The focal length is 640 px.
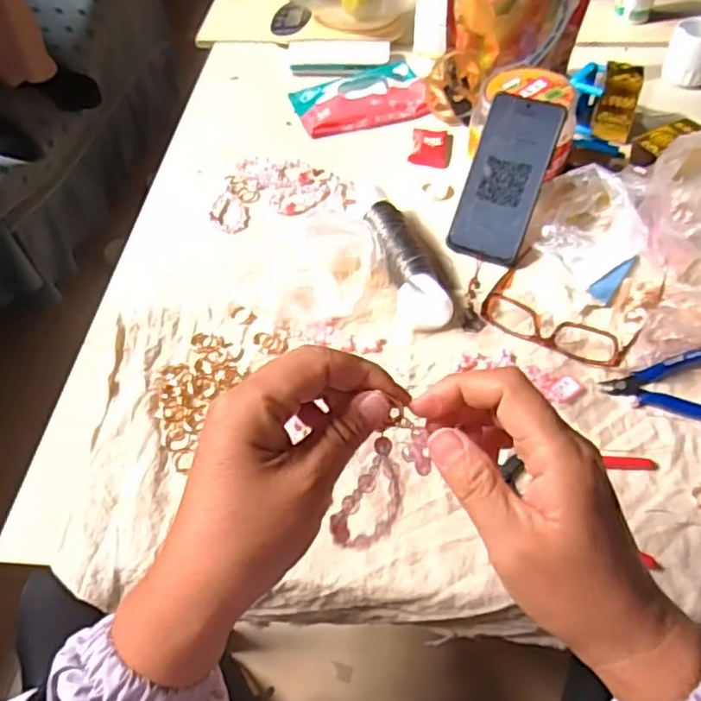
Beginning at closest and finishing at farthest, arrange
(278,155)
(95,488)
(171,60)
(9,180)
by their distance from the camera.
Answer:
(95,488), (278,155), (9,180), (171,60)

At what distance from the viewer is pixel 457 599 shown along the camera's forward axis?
1.483ft

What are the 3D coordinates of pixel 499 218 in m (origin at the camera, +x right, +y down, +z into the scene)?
(0.149, -0.132, 0.638)

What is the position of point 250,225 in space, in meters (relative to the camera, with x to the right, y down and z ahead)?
(-0.108, -0.135, 0.692)

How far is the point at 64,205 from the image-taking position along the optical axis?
1281 millimetres

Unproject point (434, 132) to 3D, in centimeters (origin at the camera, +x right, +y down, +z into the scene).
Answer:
(10.2, -26.5, 77.6)

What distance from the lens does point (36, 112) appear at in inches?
46.17

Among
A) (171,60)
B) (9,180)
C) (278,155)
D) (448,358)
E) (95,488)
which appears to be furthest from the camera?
(171,60)

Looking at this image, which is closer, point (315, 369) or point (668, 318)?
point (315, 369)

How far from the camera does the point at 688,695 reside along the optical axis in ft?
0.852

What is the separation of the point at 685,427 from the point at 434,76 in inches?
20.01

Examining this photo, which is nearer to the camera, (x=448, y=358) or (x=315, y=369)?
(x=315, y=369)

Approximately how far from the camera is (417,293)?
588 mm

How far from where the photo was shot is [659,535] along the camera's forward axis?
470 mm

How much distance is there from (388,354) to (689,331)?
258 mm

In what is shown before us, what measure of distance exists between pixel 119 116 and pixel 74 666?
56.30 inches

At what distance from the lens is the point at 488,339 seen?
583 millimetres

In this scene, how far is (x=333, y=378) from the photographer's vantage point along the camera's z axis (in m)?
0.290

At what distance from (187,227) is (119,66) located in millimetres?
963

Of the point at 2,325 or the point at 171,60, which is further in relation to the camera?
the point at 171,60

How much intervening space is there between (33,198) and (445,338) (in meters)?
0.918

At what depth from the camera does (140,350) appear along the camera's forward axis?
0.588 meters

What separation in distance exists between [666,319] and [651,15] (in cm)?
61.7
